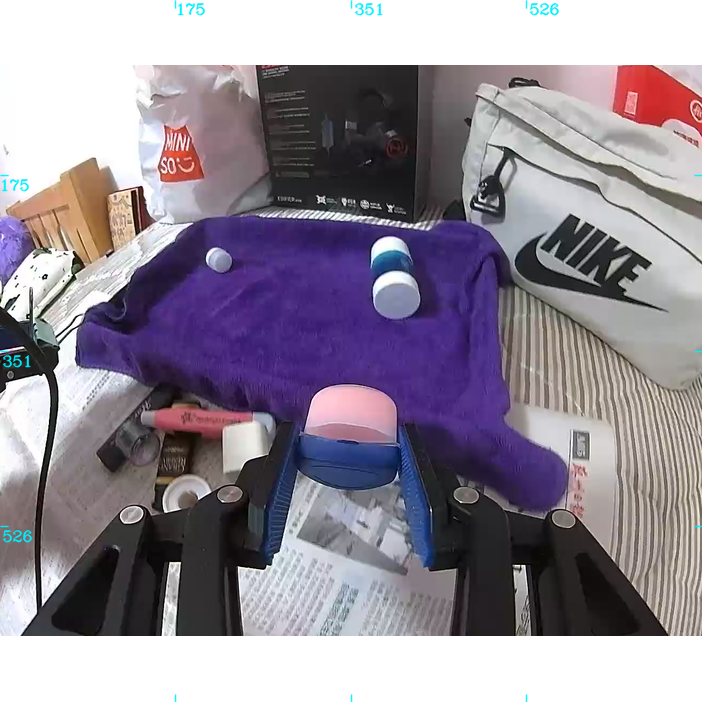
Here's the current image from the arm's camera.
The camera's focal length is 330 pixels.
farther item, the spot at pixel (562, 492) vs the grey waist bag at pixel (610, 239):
grey waist bag at pixel (610, 239)
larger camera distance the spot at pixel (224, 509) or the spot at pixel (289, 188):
spot at pixel (289, 188)
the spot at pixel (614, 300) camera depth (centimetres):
20
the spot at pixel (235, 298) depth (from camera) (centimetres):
29
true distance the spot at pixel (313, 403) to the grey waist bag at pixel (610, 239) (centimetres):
25
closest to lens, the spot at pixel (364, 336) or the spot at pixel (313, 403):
spot at pixel (313, 403)
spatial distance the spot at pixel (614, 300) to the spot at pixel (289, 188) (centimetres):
42
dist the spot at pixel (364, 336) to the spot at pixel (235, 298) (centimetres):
13
